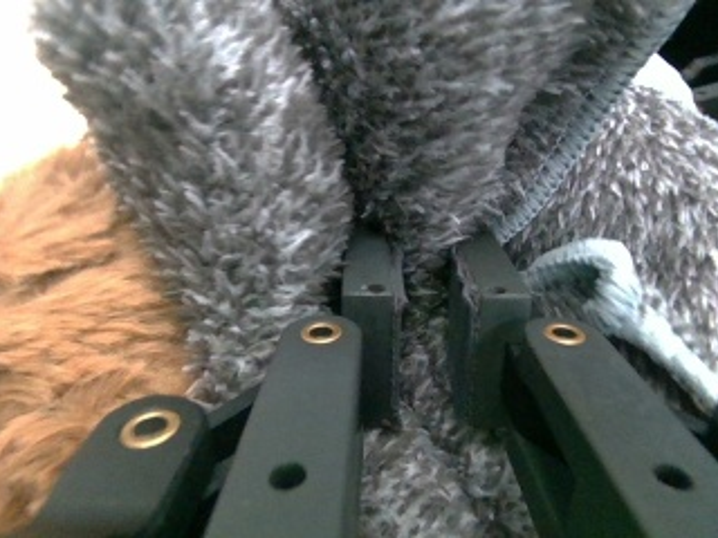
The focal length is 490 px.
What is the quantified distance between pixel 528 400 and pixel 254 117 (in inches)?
2.56

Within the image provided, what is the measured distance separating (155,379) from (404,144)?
0.222ft

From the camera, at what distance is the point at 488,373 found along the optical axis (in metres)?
0.085

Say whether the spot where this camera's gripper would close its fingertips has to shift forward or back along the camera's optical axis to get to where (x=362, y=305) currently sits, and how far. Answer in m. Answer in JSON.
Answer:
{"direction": "back", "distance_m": 0.023}

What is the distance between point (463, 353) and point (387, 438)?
0.95 inches

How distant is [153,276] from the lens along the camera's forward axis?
0.100 meters

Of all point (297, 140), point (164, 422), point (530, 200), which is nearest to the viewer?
point (164, 422)

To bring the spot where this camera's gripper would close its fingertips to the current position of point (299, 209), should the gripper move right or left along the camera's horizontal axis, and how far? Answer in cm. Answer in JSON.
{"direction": "left", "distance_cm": 2.1}

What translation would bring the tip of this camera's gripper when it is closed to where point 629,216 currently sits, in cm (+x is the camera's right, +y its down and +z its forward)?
(5.8, -0.9, 1.2)

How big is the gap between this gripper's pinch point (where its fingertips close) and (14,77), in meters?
0.265

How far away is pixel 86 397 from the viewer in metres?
0.097

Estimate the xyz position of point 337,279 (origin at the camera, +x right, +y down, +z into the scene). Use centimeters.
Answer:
(-0.4, 0.2, 9.8)

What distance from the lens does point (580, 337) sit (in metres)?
0.075

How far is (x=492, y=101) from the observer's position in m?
0.089

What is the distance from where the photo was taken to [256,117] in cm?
8.3

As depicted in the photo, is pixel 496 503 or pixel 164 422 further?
pixel 496 503

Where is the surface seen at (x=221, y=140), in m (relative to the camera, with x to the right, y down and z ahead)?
(-0.023, -0.021, 0.082)

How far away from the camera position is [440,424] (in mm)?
99

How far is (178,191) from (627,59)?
0.084 meters

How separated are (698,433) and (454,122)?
0.068m

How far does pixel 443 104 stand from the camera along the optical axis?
9.4cm

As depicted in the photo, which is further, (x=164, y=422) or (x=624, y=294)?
(x=624, y=294)

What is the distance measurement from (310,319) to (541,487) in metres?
0.043

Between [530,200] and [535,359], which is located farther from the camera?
[530,200]

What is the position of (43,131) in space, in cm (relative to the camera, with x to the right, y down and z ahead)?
(-15.3, -6.7, 24.3)

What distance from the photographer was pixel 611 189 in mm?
120

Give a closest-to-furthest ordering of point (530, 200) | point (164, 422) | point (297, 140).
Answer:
point (164, 422) < point (297, 140) < point (530, 200)
